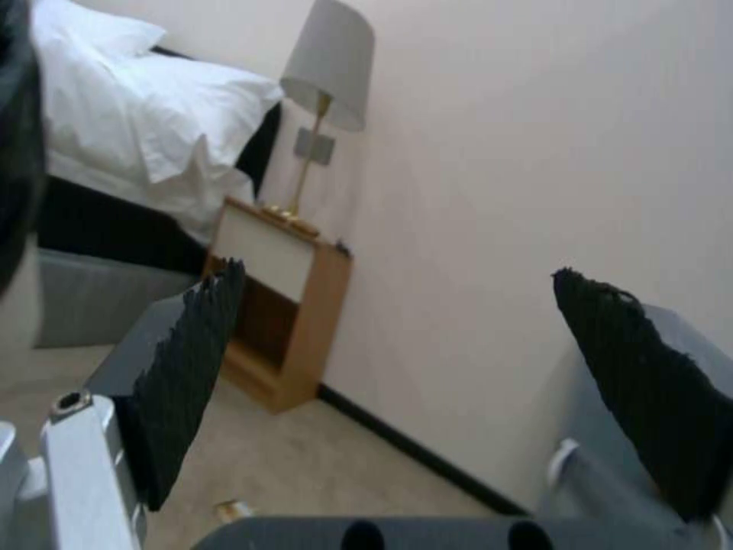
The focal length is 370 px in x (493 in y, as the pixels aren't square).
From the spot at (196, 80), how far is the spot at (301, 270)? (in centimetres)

77 centimetres

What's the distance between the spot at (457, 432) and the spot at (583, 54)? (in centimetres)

110 centimetres

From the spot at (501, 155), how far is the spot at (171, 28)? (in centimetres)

167 centimetres

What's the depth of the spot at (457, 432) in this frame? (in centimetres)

132 centimetres

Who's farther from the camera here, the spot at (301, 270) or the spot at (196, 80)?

The spot at (196, 80)

